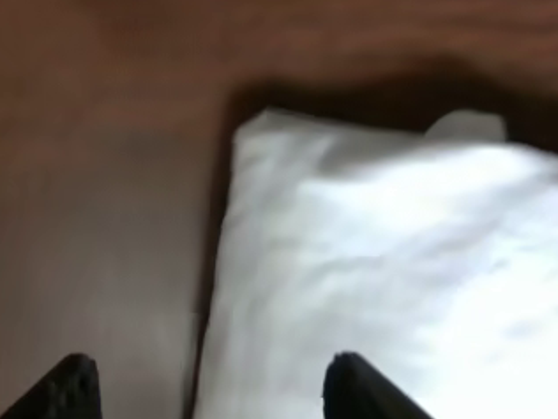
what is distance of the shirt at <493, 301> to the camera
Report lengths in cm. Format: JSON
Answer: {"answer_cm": 20.8}
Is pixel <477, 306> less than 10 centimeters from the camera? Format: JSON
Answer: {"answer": false}
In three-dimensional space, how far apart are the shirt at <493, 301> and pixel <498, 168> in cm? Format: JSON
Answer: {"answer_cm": 4.6}
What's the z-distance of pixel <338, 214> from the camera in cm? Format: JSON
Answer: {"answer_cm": 20.7}
